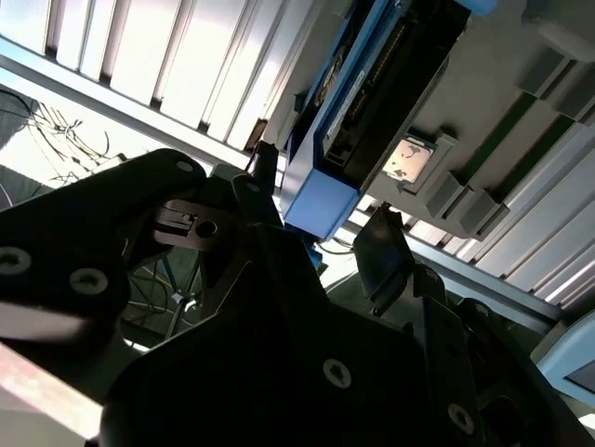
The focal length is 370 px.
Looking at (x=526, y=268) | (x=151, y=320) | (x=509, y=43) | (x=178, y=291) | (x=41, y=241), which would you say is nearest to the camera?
(x=41, y=241)

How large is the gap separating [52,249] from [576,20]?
6.45 inches

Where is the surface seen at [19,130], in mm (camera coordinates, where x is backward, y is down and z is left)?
(-1157, -289, 879)

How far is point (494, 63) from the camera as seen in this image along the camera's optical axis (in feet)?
0.84

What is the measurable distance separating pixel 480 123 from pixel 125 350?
28.9cm

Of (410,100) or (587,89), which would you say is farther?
(587,89)

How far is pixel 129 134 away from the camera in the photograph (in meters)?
0.30

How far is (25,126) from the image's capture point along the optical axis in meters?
1.15

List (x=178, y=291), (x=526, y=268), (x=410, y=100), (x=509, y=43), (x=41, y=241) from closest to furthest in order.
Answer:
(x=41, y=241)
(x=410, y=100)
(x=509, y=43)
(x=526, y=268)
(x=178, y=291)

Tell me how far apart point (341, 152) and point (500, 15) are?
192mm

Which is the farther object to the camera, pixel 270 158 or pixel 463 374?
pixel 270 158

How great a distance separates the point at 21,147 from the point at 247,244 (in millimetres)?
1429

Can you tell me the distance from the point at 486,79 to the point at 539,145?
70 mm

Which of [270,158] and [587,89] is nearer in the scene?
[270,158]

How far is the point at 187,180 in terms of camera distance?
9.8 cm

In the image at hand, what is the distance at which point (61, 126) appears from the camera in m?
1.15

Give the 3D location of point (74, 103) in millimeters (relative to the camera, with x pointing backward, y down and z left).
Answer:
(-283, -91, 172)

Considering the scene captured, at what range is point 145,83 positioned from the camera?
0.904 feet

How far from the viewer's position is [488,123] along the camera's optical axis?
0.28 metres

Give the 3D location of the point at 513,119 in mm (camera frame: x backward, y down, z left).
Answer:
(-273, -76, -163)

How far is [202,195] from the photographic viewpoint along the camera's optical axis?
4.01 inches

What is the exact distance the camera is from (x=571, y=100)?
0.26m

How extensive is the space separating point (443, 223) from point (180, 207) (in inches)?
10.79
